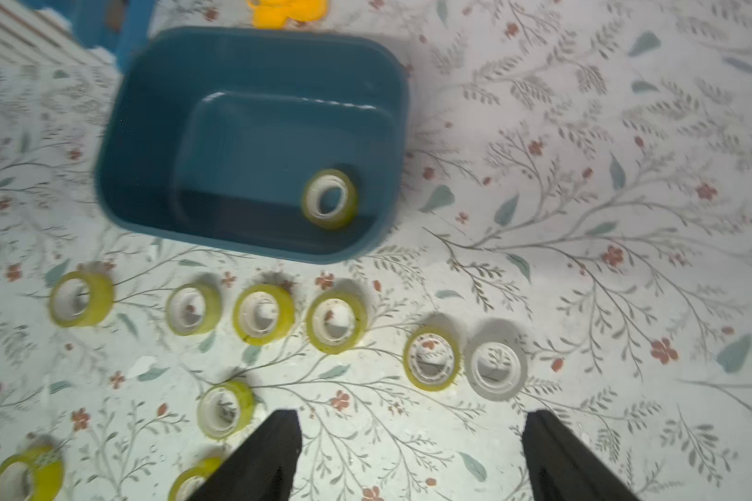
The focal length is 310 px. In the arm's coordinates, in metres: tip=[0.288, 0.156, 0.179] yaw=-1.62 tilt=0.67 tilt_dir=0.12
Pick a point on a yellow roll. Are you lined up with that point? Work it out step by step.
Yellow roll: pixel (80, 302)
Going straight down, the gripper lands at: (437, 359)
Offset right in the image ≈ -0.347 m
Offset up in the image ≈ 0.042 m
Image right, in the arm's axes = (cos(yaw), sin(yaw)) = (cos(-1.62), sin(-1.62)) = (-0.049, -0.999)
Image up, in the arm's axes = (-sin(yaw), cos(yaw)) = (0.999, -0.049)
Move = offset right × image right + offset up × image up = -0.347 × (-0.049, -0.999) + 0.042 × (0.999, -0.049) = (0.059, 0.345) m
New position = tip + move = (0.288, 0.156) + (0.059, 0.345) = (0.347, 0.501) m
Distance to move = √(0.059² + 0.345²) = 0.350 m
Lined up (within 0.02 m)? 0.350 ≥ 0.02, so no
